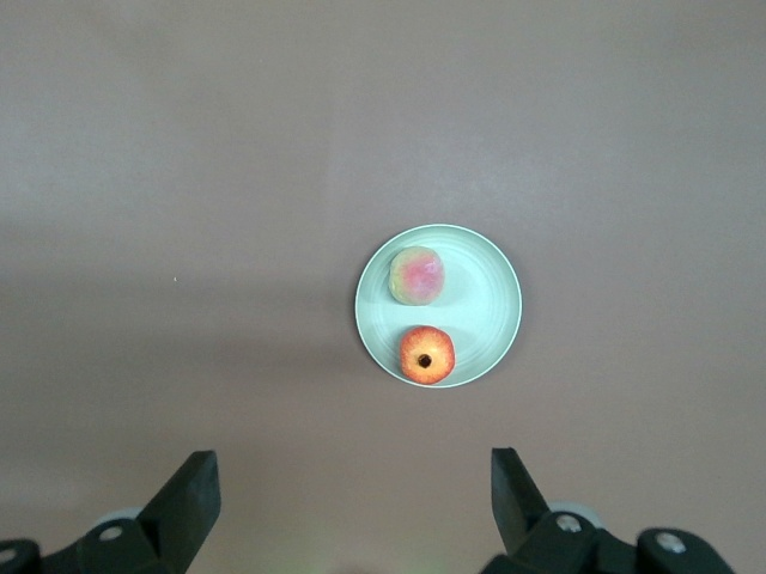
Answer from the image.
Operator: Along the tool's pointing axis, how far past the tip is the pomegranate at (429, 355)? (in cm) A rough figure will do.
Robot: 43cm
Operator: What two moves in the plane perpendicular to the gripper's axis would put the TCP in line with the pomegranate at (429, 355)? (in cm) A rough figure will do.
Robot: 7cm right, then 8cm down
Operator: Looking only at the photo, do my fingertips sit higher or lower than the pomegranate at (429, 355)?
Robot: lower
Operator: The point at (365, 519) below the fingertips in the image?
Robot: yes
